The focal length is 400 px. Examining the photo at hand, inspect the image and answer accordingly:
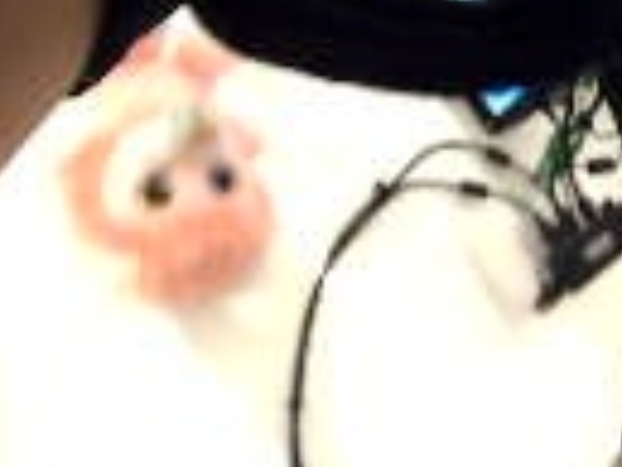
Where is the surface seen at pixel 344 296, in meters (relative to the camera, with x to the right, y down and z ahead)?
(0.024, 0.044, 0.276)

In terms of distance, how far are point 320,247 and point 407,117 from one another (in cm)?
14.1

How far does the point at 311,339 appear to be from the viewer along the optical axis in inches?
10.41

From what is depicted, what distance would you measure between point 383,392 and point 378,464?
5.3 cm

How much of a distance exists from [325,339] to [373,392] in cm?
5.1

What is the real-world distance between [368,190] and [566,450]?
275mm

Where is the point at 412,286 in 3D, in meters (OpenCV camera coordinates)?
(0.075, 0.038, 0.284)

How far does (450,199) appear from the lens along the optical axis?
0.312 m

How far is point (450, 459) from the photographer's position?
24.3cm

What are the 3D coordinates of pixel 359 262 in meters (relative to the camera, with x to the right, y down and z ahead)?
(0.035, 0.021, 0.286)

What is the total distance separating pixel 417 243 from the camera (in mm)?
296

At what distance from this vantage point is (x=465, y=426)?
252 millimetres

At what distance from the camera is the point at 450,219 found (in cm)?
30.7

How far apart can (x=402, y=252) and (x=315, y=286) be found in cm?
7.5

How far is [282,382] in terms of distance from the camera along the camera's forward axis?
24.1 cm

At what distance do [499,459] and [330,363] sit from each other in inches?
6.13

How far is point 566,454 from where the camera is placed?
247 mm

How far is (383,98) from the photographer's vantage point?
1.076ft
